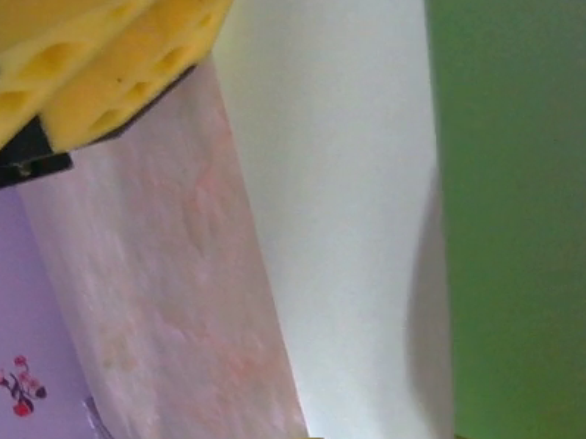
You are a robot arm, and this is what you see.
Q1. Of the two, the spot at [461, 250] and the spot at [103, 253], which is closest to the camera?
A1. The spot at [461, 250]

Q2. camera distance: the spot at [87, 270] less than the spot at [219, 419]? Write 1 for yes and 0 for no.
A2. 0

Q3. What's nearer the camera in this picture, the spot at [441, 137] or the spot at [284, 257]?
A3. The spot at [441, 137]

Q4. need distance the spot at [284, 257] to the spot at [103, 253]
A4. 0.214 metres

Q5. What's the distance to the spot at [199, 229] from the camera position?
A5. 0.187 metres

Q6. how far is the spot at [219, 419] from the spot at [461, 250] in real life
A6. 0.177 metres

